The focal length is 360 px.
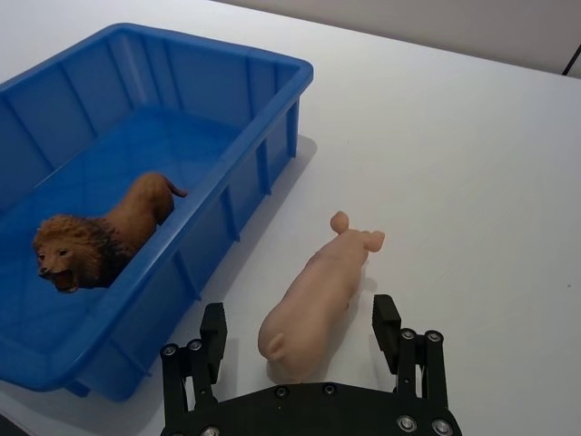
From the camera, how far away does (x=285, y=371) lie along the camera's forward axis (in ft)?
0.498

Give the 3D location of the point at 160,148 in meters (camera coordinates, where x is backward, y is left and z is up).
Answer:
(-0.297, 0.107, 0.058)

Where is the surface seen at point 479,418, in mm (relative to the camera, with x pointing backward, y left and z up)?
(-172, -93, -97)

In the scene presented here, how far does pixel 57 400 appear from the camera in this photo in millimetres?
173

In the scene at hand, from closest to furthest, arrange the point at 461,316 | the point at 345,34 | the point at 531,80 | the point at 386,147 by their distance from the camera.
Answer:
the point at 461,316, the point at 386,147, the point at 531,80, the point at 345,34

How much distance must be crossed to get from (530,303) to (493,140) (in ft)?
0.530

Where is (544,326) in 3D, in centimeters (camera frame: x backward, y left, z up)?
(-20.3, -14.6, -6.2)

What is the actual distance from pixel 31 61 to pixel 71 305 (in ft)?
1.137

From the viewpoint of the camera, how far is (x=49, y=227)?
0.489ft

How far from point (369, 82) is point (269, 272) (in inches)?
9.89

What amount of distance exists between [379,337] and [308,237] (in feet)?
0.309

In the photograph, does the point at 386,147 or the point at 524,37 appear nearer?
the point at 386,147

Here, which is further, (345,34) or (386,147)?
(345,34)

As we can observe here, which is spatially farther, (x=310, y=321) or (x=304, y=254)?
(x=304, y=254)

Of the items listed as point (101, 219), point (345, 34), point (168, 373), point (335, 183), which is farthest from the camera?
point (345, 34)

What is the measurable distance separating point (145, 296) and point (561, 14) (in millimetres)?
471

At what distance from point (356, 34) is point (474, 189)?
0.916 ft

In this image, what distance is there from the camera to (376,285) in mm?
219

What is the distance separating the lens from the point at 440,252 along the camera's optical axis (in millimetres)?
236

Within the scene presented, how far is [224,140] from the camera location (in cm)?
30.5

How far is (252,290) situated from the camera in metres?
0.214

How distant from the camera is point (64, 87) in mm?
259

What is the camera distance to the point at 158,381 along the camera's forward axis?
7.07 inches
